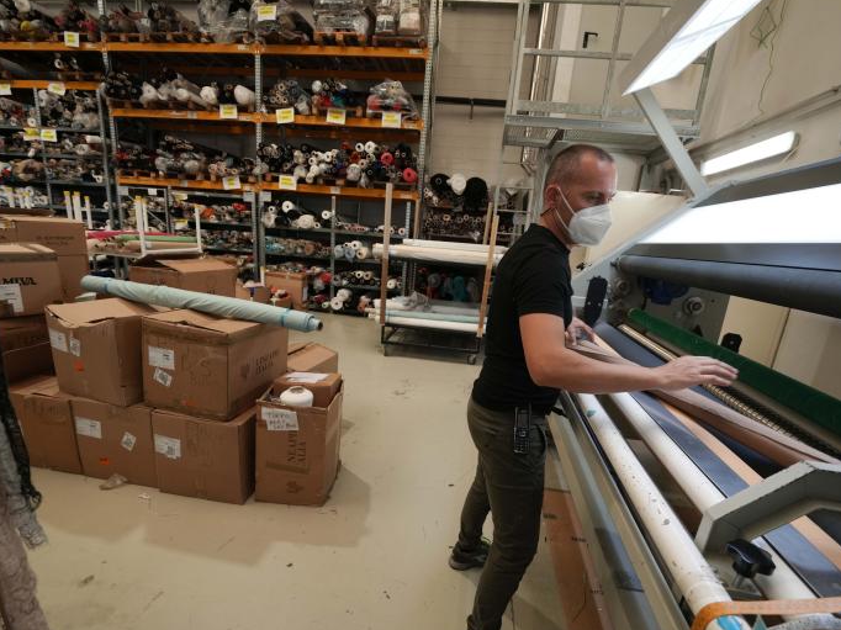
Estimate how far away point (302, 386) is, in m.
1.875
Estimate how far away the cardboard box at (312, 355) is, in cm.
230.5
